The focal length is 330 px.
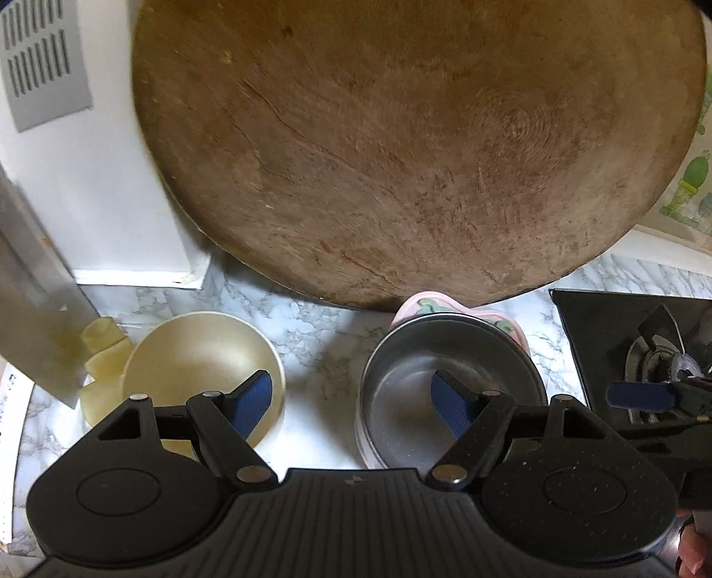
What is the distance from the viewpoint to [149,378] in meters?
0.196

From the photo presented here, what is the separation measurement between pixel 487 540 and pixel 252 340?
0.197m

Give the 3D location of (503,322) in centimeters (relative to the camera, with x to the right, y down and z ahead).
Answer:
(10.6, 1.8, 21.7)

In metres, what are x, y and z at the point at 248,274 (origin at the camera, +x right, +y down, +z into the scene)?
(-0.100, -0.021, 0.313)

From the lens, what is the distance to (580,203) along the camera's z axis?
197 millimetres

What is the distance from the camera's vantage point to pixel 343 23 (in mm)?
104

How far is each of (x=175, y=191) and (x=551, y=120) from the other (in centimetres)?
21.8

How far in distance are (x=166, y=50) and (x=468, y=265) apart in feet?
0.799

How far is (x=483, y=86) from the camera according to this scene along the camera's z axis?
0.428ft

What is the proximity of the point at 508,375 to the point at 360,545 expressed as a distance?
0.183 m

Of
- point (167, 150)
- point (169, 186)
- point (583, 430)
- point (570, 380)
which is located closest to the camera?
point (583, 430)

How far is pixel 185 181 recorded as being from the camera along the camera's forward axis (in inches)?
6.36

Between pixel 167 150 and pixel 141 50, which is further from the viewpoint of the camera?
pixel 167 150

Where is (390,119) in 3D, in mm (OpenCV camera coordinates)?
(19, -86, 147)

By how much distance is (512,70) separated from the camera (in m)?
0.121

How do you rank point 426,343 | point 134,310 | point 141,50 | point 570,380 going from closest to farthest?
point 141,50 < point 426,343 < point 134,310 < point 570,380

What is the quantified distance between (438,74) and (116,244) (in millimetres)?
241

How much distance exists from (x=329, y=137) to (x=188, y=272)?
0.508 ft

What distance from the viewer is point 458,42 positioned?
0.112 m

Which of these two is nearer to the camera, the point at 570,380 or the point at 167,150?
the point at 167,150

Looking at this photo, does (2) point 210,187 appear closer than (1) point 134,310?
Yes

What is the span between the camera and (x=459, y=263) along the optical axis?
0.247 metres

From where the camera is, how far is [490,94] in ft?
0.438
